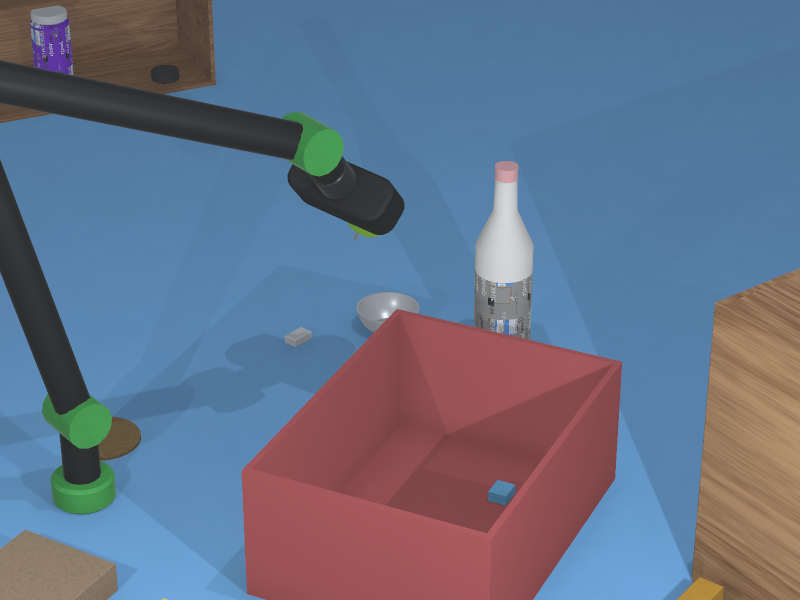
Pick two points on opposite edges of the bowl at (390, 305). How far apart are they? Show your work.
Real size ≈ 7.6 cm
Edge pixels: (360, 318), (410, 297)
Size in pixels = √((410 − 360)² + (318 − 297)²) = 54 px
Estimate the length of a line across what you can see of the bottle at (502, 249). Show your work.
Real size ≈ 7.4 cm
Edge pixels: (475, 249), (532, 250)
Size in pixels = √((532 − 475)² + (250 − 249)²) = 57 px
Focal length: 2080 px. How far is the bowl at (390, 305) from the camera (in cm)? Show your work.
Distance = focal length × real size / size in pixels = 2080 × 7.6 / 54 = 292.7 cm
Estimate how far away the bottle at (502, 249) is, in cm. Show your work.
Distance = focal length × real size / size in pixels = 2080 × 7.4 / 57 = 270.0 cm
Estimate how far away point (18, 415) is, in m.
2.71
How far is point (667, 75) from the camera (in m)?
3.68
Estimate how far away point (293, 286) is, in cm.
301.1
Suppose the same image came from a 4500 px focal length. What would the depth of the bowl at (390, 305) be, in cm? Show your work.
Distance = focal length × real size / size in pixels = 4500 × 7.6 / 54 = 633.3 cm
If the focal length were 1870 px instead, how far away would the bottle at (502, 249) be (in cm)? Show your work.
Distance = focal length × real size / size in pixels = 1870 × 7.4 / 57 = 242.8 cm
